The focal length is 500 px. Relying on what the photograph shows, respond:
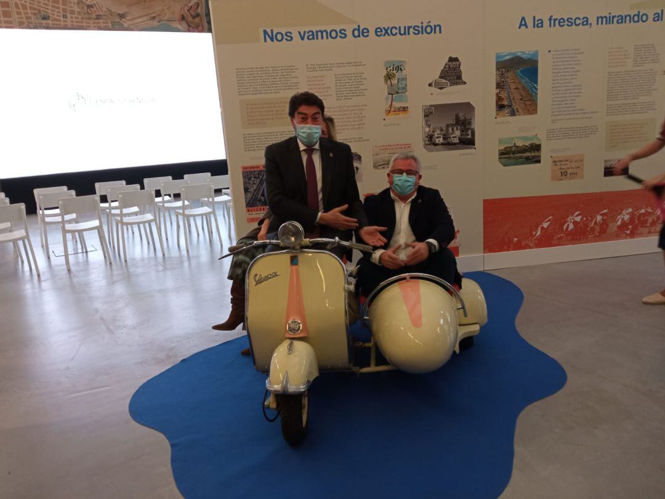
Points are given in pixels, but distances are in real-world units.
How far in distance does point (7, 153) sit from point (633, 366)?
11741mm

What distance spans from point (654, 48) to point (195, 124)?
9.32m

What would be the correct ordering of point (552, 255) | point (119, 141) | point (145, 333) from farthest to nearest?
point (119, 141) > point (552, 255) > point (145, 333)

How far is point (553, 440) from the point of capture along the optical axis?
225 cm

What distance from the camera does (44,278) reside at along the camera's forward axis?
18.8ft

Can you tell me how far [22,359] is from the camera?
11.6 feet

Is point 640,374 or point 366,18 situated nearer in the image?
point 640,374

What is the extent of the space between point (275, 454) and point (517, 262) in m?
3.52

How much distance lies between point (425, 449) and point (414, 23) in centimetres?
360

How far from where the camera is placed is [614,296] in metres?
4.00

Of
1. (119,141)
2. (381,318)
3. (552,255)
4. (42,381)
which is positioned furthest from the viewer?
(119,141)

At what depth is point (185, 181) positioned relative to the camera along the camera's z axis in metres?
7.88

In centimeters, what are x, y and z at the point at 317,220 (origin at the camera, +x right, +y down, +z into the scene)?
(-9, -17, 295)

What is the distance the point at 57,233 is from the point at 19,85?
3754mm

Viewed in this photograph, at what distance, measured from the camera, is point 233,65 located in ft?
13.6

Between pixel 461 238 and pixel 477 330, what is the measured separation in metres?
2.05

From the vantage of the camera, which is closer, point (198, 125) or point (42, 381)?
point (42, 381)

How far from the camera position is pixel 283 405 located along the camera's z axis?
2221 millimetres

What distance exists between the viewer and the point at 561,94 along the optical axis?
15.6 feet

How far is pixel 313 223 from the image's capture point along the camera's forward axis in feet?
9.75

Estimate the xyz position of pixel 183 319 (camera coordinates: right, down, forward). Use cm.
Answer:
(-122, 57, 411)

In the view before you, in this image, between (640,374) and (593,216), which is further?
(593,216)

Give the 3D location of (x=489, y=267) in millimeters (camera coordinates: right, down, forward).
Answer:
(1547, 179, 4938)
